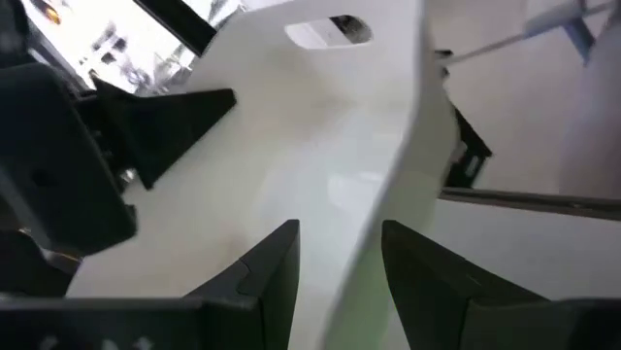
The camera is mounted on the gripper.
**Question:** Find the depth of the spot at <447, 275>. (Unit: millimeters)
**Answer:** 66 mm

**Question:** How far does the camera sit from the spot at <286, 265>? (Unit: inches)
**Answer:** 3.1 in

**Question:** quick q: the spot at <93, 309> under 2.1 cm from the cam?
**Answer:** No

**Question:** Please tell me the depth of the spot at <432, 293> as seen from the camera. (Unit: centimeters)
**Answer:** 7.0 cm

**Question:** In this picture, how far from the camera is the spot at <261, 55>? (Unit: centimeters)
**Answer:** 19.5 cm

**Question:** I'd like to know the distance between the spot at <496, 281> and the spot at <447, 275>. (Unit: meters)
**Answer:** 0.009 m

